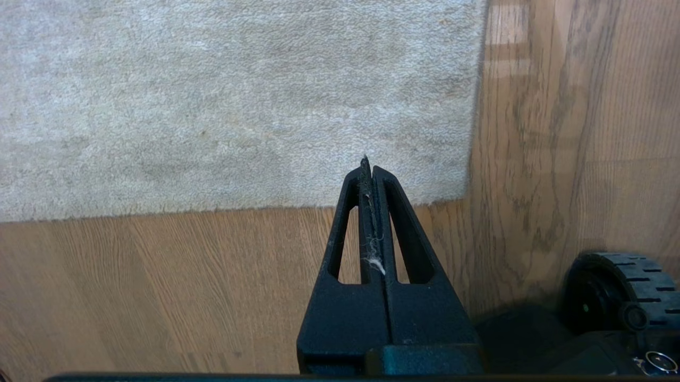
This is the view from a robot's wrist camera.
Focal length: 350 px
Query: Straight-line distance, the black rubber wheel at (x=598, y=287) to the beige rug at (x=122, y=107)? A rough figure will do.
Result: about 650 mm
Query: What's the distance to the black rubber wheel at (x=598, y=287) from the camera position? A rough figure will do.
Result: about 442 mm
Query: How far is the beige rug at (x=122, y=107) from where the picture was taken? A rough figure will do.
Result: about 432 mm
